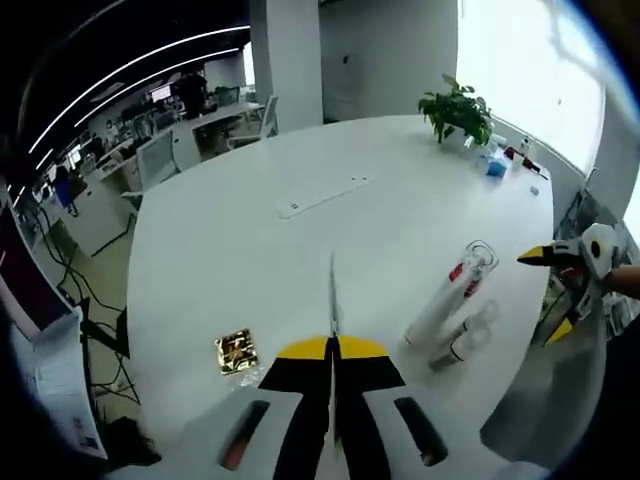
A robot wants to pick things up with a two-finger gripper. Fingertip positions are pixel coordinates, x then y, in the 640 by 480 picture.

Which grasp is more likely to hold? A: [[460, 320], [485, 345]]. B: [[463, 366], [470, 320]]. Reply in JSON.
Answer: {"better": "A", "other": "finger_hits_object"}

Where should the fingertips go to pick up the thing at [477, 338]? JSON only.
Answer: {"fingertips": [[458, 322], [487, 344]]}

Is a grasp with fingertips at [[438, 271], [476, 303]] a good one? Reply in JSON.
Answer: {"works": true}

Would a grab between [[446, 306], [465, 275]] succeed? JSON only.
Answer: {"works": false, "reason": "finger_hits_object"}

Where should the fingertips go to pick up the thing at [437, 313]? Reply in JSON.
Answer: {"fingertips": [[438, 276], [474, 303]]}

